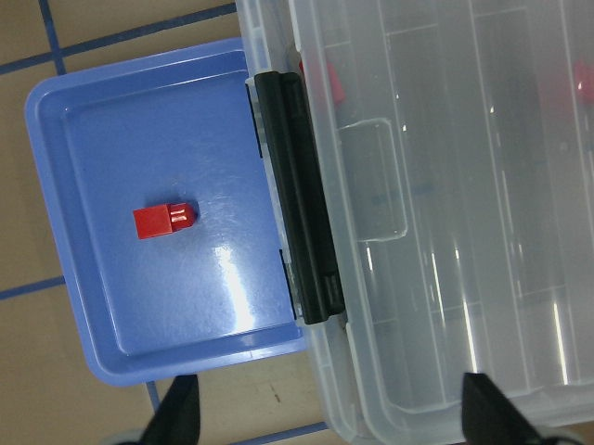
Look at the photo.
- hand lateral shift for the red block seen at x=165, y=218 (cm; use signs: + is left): 15.1
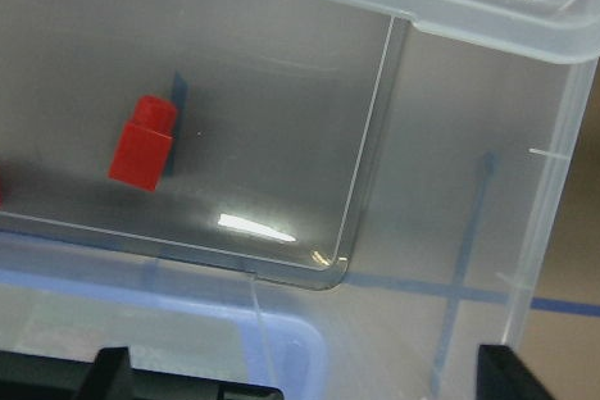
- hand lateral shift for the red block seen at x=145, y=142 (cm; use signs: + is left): 8.4
